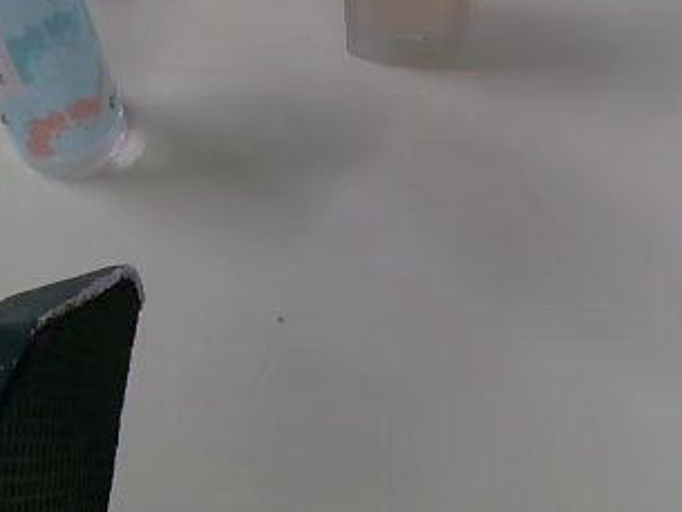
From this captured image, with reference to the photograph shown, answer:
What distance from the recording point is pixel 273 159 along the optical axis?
236 mm

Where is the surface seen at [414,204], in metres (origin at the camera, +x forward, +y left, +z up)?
(0.225, -0.019, 0.013)

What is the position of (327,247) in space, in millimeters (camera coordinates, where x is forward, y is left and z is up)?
(219, 3, 2)

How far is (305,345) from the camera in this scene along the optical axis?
0.661 feet

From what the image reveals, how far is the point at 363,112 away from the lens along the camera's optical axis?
0.243 m

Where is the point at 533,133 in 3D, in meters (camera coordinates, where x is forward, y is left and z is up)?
(0.235, -0.052, 0.033)

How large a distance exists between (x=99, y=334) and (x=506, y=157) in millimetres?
163

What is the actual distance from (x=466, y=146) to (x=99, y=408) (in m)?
0.165

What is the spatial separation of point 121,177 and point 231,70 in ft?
0.154

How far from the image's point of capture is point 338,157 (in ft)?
0.771

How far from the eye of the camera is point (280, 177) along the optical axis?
0.232 meters

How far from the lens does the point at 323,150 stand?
23.6 cm

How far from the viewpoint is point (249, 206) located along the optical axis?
0.228 m

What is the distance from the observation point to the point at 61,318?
77mm

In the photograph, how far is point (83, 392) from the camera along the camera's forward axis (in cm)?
8.2
